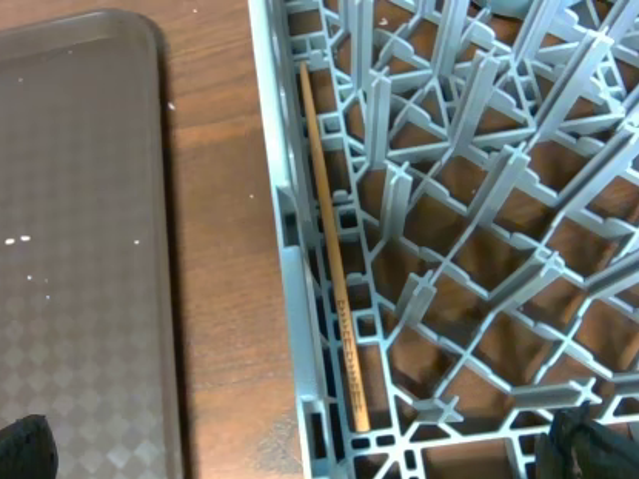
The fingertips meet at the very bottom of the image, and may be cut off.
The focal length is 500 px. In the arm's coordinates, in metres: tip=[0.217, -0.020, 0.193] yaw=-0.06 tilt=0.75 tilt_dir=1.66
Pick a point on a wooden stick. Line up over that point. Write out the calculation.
Wooden stick: at (357, 395)
Spot straight below the gripper: (329, 445)
Gap right in the image ~ 0.011 m
Gap up in the image ~ 0.026 m
Image right, in the arm's axes = (cos(yaw), sin(yaw)) = (cos(-0.06), sin(-0.06)) = (0.998, -0.060)
Image up, in the arm's axes = (-sin(yaw), cos(yaw)) = (0.060, 0.998)
Move = gap right * image right + gap up * image up = 0.011 * (0.998, -0.060) + 0.026 * (0.060, 0.998) = (0.013, 0.025) m
Target = tip + move = (0.217, -0.020) + (0.013, 0.025) = (0.230, 0.005) m
Length of the move = sqrt(0.013**2 + 0.025**2) = 0.028 m
Lined up before moving (within 0.02 m)? 0.028 >= 0.02, so no
